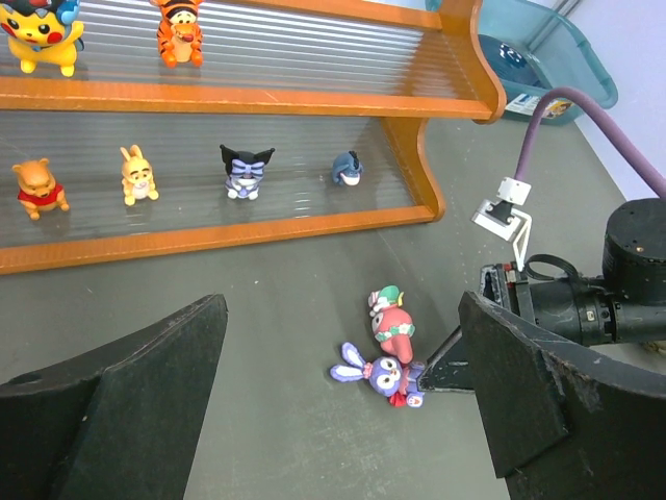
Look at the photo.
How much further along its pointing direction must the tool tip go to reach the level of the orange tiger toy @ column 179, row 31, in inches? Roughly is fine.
Approximately 8 in.
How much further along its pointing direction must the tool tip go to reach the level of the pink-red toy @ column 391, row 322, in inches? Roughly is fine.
Approximately 5 in.
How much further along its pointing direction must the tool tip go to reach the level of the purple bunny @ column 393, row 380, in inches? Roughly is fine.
Approximately 3 in.
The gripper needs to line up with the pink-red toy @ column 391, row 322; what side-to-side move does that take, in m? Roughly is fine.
Close to 0.05 m right.
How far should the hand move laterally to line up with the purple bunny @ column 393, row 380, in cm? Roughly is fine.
Roughly 5 cm right.
